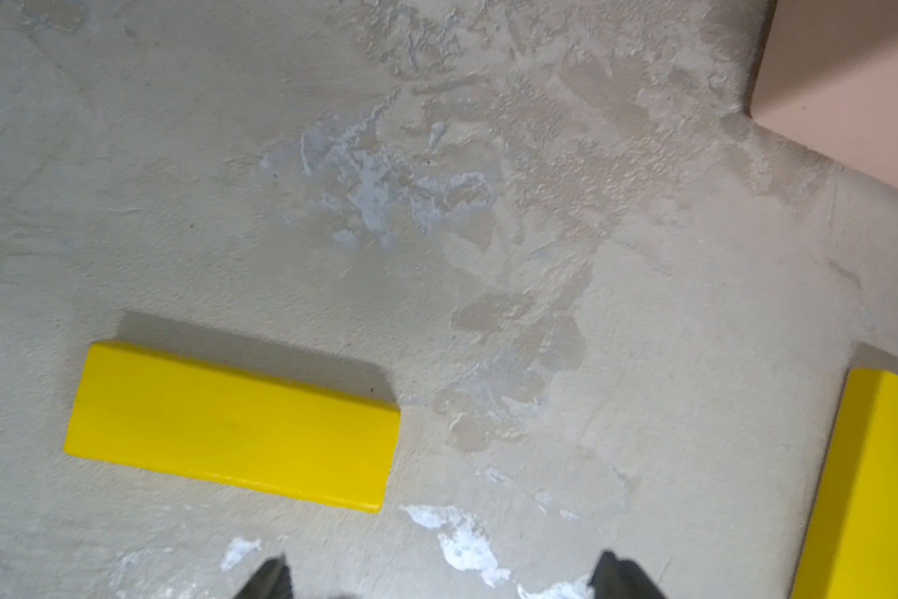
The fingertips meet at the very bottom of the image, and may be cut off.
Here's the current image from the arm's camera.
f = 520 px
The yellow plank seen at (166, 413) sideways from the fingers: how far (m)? It's 0.085 m to the left.
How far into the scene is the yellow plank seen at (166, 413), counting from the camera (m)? About 0.149 m from the camera.
